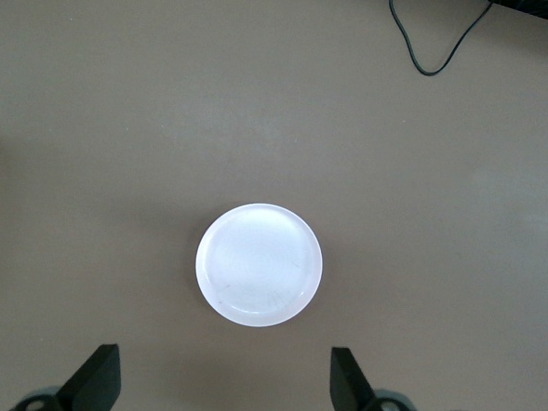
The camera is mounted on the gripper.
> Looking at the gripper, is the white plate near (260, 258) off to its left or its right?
Right
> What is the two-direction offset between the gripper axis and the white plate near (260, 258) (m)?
Right: 0.03 m, then down: 0.03 m
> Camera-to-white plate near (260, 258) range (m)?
0.54 m
